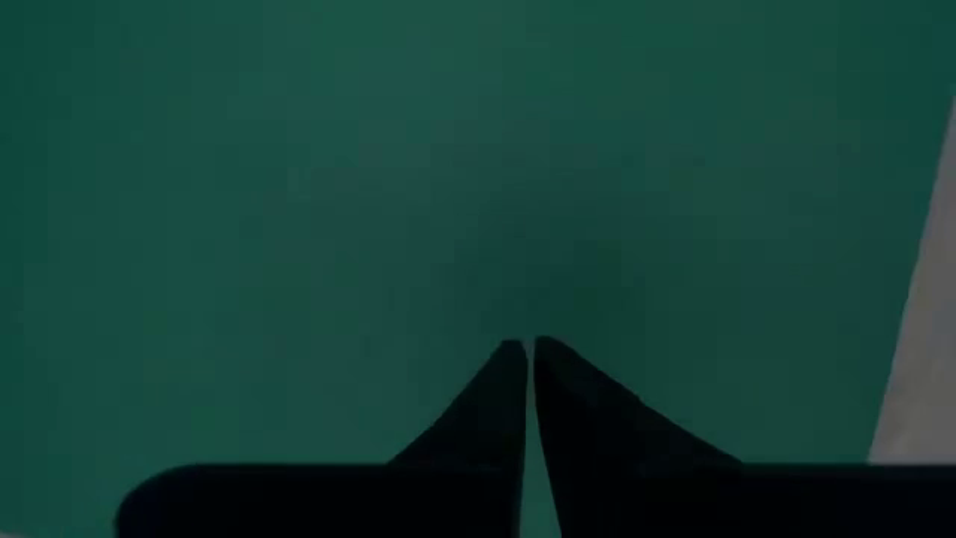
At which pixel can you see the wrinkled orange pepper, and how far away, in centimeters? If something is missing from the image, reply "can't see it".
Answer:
can't see it
